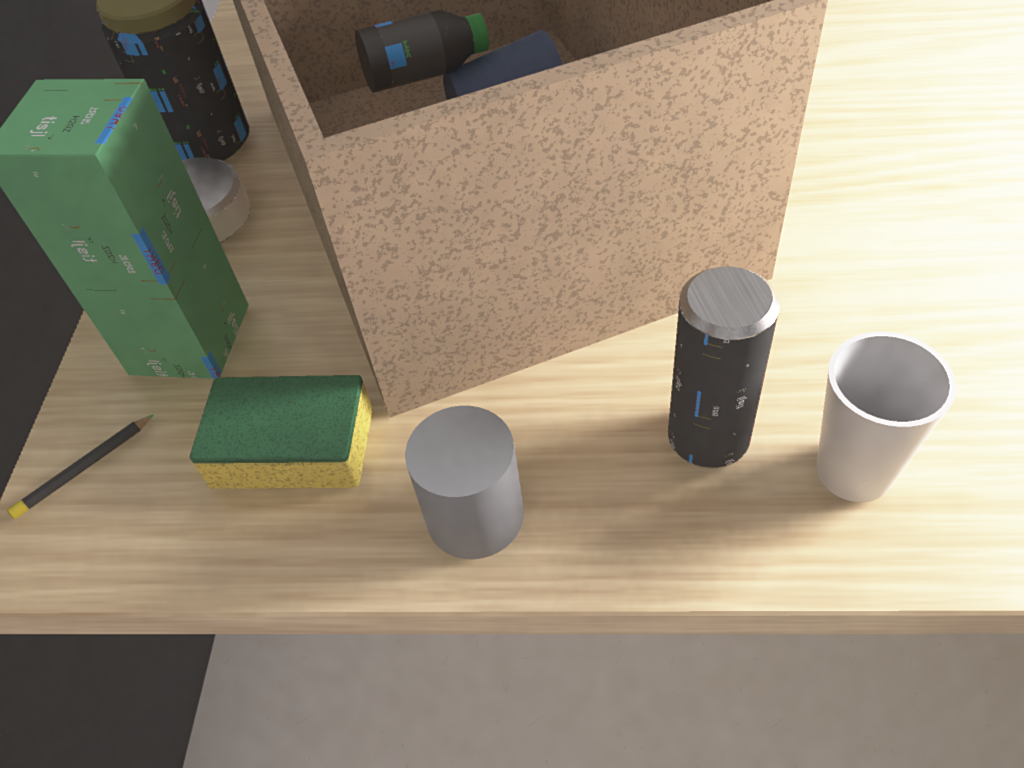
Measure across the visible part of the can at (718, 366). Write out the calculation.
Real size ≈ 5.1 cm
Opposite edges: (674, 362), (765, 371)
Apparent size = sqrt((765 - 674)^2 + (371 - 362)^2) = 91 px
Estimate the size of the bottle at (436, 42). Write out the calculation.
Real size ≈ 10.7 cm
Opposite edges: (360, 62), (487, 30)
Apparent size = sqrt((487 - 360)^2 + (62 - 30)^2) = 131 px
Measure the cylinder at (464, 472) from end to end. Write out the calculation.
Real size ≈ 9.3 cm
Opposite edges: (448, 408), (485, 556)
Apparent size = sqrt((485 - 448)^2 + (556 - 408)^2) = 153 px
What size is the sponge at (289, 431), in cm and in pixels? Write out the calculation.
Real size ≈ 10.9 cm
Opposite edges: (197, 432), (368, 431)
Apparent size = sqrt((368 - 197)^2 + (432 - 431)^2) = 171 px
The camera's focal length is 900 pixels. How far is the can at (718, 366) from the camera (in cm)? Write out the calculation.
Depth = focal length * real size / apparent size = 900 * 5.1 / 91 = 50.4 cm
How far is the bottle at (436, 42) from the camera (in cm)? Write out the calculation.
Depth = focal length * real size / apparent size = 900 * 10.7 / 131 = 73.5 cm
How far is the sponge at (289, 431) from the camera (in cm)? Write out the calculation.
Depth = focal length * real size / apparent size = 900 * 10.9 / 171 = 57.4 cm
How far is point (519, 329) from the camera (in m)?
0.604
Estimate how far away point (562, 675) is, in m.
1.431
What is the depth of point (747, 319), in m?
0.473
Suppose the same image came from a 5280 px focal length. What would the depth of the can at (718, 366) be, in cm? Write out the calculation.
Depth = focal length * real size / apparent size = 5280 * 5.1 / 91 = 295.9 cm
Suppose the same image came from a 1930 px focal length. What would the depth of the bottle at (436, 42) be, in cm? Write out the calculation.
Depth = focal length * real size / apparent size = 1930 * 10.7 / 131 = 157.6 cm
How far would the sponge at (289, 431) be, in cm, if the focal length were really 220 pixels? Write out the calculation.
Depth = focal length * real size / apparent size = 220 * 10.9 / 171 = 14.0 cm
